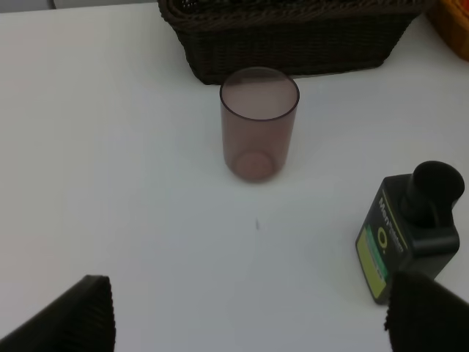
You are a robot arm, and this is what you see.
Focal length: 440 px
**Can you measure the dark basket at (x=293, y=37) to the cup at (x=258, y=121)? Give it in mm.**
164

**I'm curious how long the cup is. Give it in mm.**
106

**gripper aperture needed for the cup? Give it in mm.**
61

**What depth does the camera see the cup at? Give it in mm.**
350

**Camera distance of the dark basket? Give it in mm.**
471

